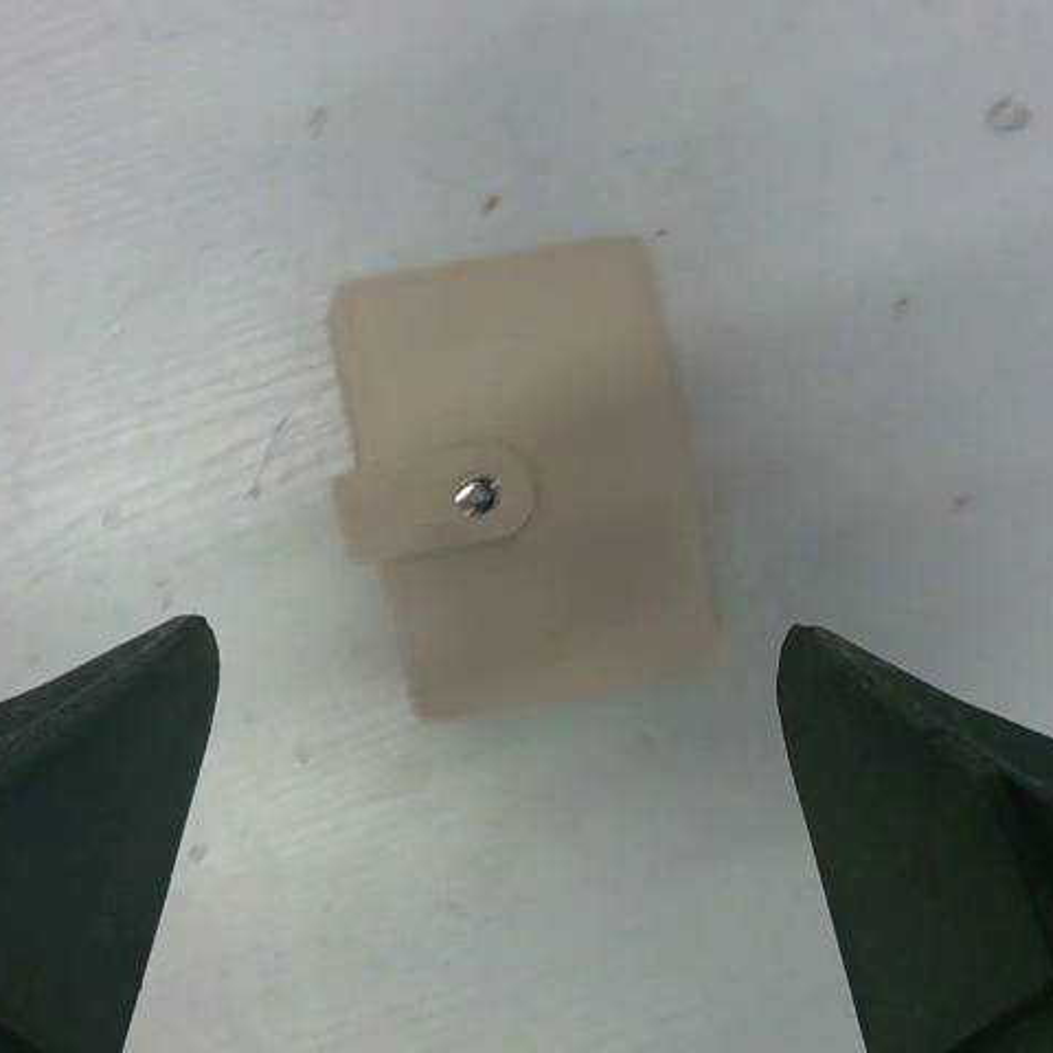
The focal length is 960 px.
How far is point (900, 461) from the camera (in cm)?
24.6
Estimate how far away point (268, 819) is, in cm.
24.6
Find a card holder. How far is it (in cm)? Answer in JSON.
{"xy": [523, 472], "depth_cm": 24.0}
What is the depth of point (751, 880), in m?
0.255
